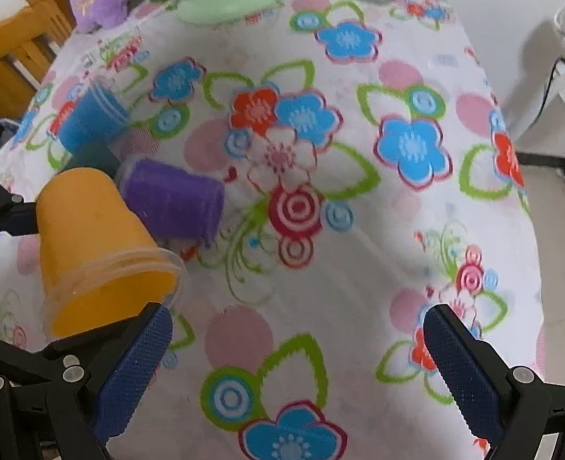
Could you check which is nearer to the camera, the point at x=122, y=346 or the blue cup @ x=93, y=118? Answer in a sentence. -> In the depth comparison of the point at x=122, y=346 and the blue cup @ x=93, y=118, the closer one is the point at x=122, y=346.
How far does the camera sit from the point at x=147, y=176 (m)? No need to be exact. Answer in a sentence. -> The range from the camera to the point at x=147, y=176 is 0.23 m.
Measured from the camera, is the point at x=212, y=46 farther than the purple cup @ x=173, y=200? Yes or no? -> Yes
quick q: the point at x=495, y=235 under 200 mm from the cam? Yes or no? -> No
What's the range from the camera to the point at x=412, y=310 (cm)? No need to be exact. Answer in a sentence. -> From the lens, the point at x=412, y=310 is about 24 cm away.
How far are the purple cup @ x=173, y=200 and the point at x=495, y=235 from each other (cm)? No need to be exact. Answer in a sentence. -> Between the purple cup @ x=173, y=200 and the point at x=495, y=235, the distance is 28 cm.
